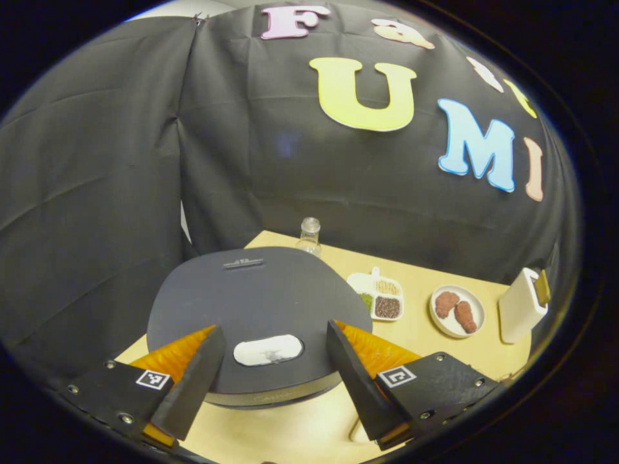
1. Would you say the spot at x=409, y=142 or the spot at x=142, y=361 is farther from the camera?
the spot at x=409, y=142
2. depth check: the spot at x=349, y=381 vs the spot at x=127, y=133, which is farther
the spot at x=127, y=133
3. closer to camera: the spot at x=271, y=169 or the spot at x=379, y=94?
the spot at x=379, y=94
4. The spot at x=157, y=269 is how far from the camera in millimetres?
about 663mm
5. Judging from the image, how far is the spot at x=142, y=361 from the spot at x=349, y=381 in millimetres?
about 116mm
